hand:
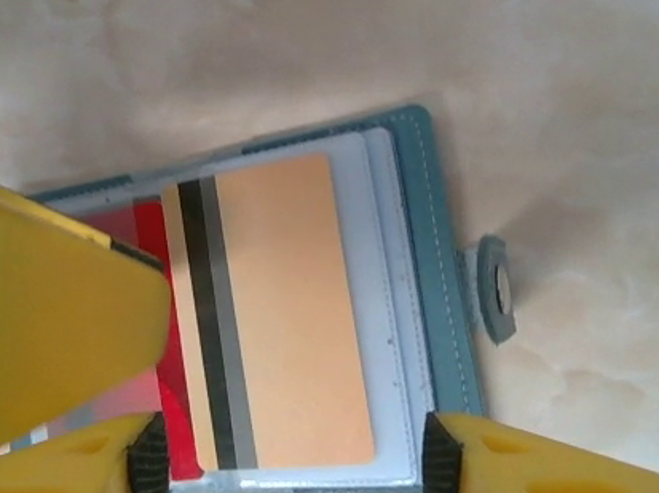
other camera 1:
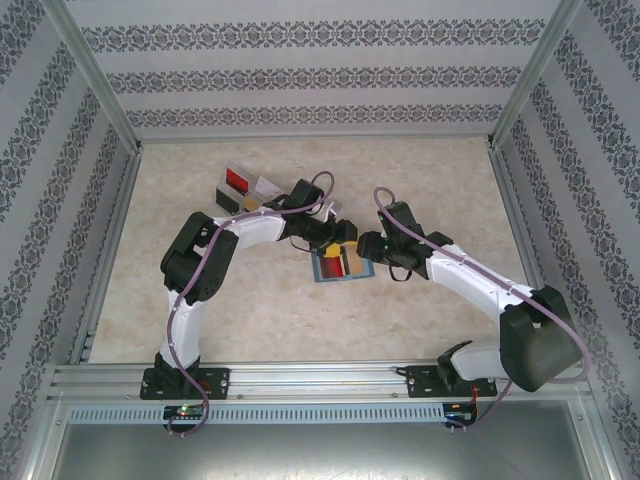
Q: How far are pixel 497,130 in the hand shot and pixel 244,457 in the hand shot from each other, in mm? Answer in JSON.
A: {"value_mm": 117}
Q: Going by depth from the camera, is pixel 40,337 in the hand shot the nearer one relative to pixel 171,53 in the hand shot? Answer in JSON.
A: {"value": true}
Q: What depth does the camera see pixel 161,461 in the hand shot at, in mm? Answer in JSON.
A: {"value_mm": 91}
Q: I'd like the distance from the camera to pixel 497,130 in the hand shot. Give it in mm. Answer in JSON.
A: {"value_mm": 169}
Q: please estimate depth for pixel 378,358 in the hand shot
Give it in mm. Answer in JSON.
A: {"value_mm": 175}
